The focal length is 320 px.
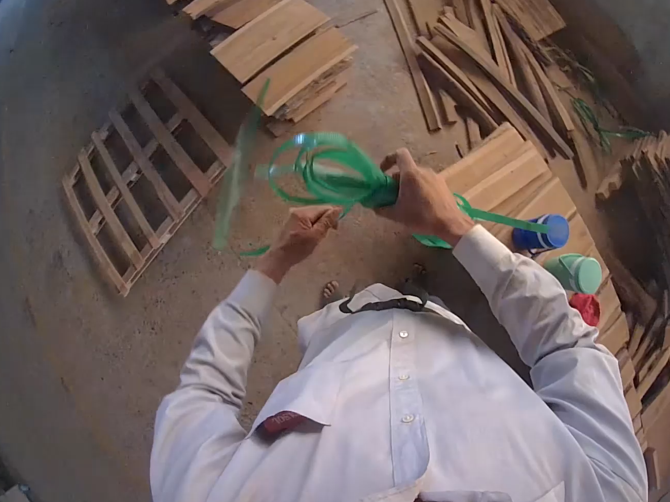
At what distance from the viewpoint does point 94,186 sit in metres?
1.57

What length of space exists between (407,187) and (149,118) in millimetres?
1826

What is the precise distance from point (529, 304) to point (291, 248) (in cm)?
36.0

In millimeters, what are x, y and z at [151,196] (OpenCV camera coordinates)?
(-1038, -308, 1532)

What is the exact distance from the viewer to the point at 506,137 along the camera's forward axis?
1.19m

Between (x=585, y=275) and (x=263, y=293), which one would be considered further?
(x=585, y=275)

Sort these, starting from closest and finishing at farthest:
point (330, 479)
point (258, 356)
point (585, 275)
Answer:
1. point (330, 479)
2. point (585, 275)
3. point (258, 356)

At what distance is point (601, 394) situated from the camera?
0.21 m

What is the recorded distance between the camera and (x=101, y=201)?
155.7 centimetres

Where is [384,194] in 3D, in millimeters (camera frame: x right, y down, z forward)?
(69, -80, 438)

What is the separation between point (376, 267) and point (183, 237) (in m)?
1.00

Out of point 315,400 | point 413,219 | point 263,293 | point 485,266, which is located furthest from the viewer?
point 263,293

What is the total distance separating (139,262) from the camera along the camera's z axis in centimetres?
151.6

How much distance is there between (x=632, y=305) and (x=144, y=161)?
9.955ft

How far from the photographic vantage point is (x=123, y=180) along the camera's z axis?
1559 millimetres

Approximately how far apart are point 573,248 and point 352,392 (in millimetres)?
1439

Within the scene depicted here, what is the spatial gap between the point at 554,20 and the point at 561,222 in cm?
174.7

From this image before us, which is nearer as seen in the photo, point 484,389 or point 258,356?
point 484,389

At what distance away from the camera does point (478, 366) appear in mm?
335

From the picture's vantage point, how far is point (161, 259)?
1.52m

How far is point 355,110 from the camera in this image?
5.105ft

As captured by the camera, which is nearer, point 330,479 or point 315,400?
point 330,479

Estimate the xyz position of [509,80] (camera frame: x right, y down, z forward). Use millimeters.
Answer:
(991, -1013, 1432)
